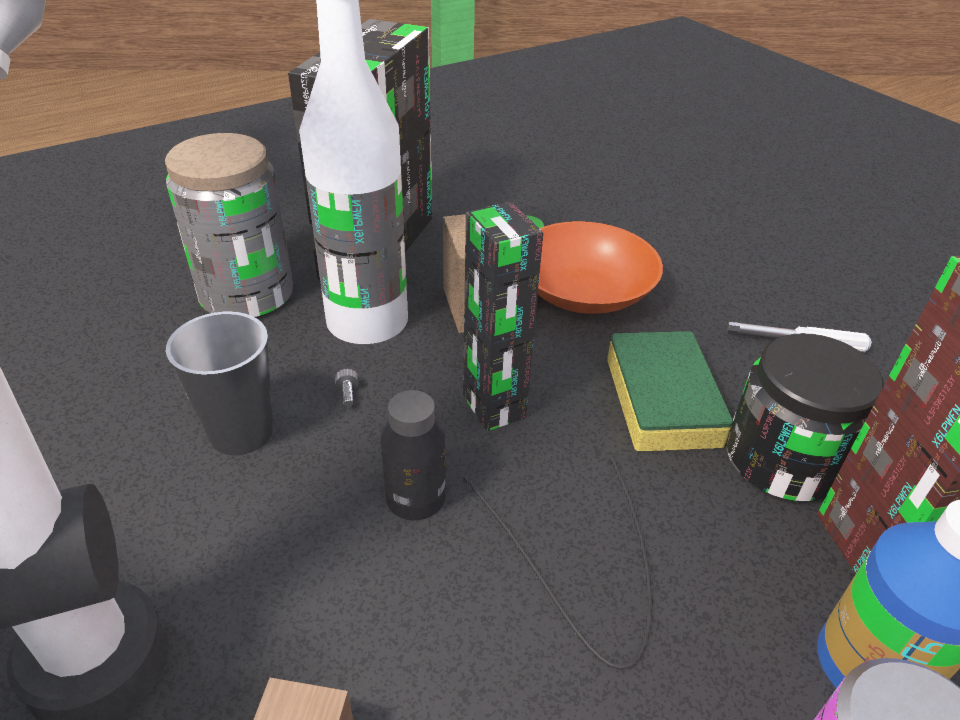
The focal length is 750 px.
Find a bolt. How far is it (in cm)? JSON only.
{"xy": [347, 384], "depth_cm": 61.5}
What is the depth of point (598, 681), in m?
0.446
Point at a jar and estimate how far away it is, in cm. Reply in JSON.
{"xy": [801, 414], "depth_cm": 50.0}
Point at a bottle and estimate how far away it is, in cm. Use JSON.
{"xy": [413, 457], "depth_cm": 48.8}
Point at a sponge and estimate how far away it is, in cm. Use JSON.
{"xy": [667, 392], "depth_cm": 59.2}
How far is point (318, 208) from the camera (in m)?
0.594
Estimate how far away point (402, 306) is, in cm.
67.6
